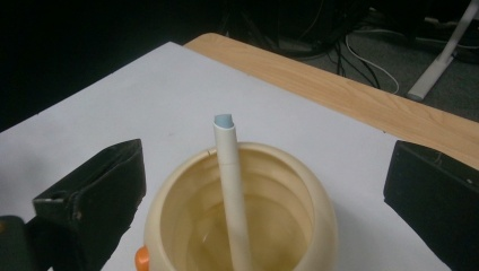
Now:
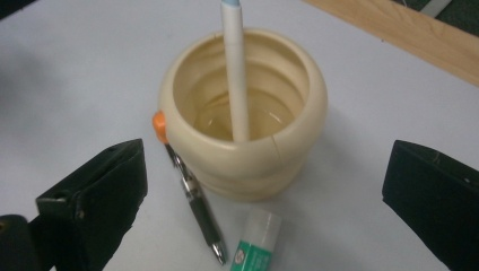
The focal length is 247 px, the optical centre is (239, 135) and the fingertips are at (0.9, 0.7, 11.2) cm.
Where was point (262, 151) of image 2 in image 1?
out of view
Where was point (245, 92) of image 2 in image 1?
[243, 210]
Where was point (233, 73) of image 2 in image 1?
[228, 193]
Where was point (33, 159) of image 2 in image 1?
out of view
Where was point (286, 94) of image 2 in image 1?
[288, 201]
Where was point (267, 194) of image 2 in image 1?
out of view
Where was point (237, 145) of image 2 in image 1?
out of view
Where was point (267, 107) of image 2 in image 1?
[271, 212]
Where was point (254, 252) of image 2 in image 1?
out of view
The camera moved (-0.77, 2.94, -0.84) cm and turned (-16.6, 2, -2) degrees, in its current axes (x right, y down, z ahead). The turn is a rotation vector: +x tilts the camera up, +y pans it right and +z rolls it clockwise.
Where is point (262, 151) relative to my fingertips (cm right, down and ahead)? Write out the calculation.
Same point in image 1: out of view, so can't triangulate
Depth ≈ 12.3 cm
Right of the camera = (x - centre x) * depth / focal length = (262 - 239) * 12.3 / 247 = 1.1 cm
Down from the camera = (y - centre y) * depth / focal length = (151 - 135) * 12.3 / 247 = 0.8 cm
From the fingertips = (right, down, depth) - fingertips = (1.1, 0.8, 12.3) - (0.9, 0.7, 11.2) = (0.2, 0.1, 1.1) cm
Between the fingers? maybe
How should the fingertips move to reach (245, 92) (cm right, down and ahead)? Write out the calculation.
Same point in image 1: (243, 210)
Lens distortion: small
Corrected for the turn = (243, 210) rotated by (16.6, -2, 2) degrees = (233, 136)
Parallax in y = 136 - 92 = 44 px
Pixels from centre = 136 - 135 = 1 px
Depth = (focal length * move down - pixels from centre * move ahead) / parallax = (247 * 2.94 - 1 * (-0.84)) / 44 = (726.18 - (-0.84)) / 44 = 727.02 / 44 = 16.5 cm
Right of the camera = (x - centre x) * depth / focal length = (245 - 239) * 16.5 / 247 = 0.4 cm
Down from the camera = (y - centre y) * depth / focal length = (92 - 135) * 16.5 / 247 = -2.9 cm
From the fingertips = (right, down, depth) - fingertips = (0.4, -2.9, 16.5) - (0.9, 0.7, 11.2) = (-0.5, -3.6, 5.3) cm
Between the fingers? no
